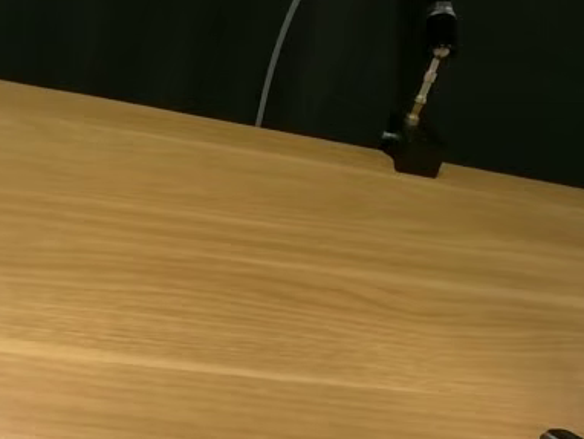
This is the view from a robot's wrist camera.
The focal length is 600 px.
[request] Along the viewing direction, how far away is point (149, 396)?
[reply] 0.283 meters.
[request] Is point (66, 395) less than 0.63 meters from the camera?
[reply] Yes.
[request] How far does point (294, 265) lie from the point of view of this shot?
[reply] 0.419 meters.
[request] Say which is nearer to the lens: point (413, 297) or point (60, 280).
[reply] Point (60, 280).
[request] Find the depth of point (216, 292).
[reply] 0.368 meters.
